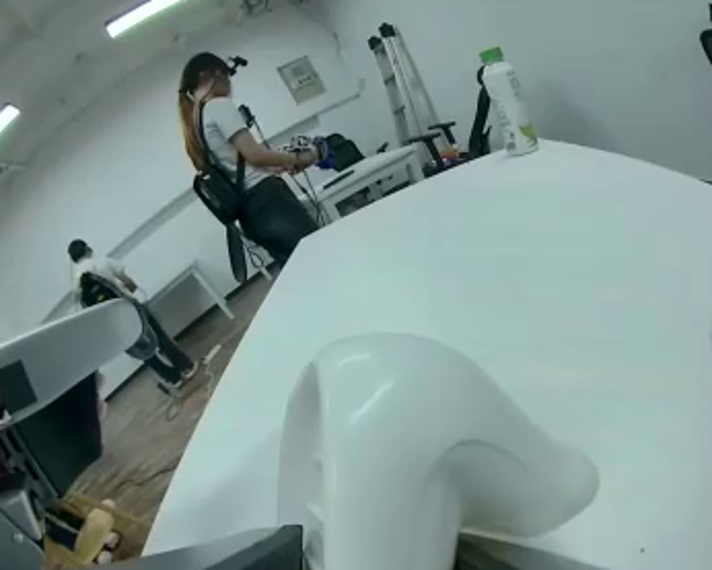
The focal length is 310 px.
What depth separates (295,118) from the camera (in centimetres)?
403.6

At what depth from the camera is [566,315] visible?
7.47 inches

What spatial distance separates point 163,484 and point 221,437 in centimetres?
196.3

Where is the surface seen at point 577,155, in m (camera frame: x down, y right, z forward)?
(-0.227, 0.345, 0.443)

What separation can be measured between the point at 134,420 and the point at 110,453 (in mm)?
407

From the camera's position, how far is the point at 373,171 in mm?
1554

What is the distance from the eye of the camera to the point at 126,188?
10.804 feet

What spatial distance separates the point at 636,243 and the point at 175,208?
425.8cm

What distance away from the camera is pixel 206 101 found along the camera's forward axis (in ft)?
3.901

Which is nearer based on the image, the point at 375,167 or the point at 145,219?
the point at 375,167

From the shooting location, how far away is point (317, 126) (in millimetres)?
4203

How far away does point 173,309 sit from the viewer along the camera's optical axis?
3.782 metres

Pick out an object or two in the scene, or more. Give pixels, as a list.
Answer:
- glossy white curved soap dish [414, 426]

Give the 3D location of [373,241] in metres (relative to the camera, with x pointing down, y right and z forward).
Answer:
(-0.068, 0.027, 0.496)

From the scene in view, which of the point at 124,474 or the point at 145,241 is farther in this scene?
the point at 145,241

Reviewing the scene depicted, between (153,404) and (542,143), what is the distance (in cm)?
340.0

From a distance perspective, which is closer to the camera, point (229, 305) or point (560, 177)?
point (560, 177)

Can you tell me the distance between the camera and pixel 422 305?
0.283 metres
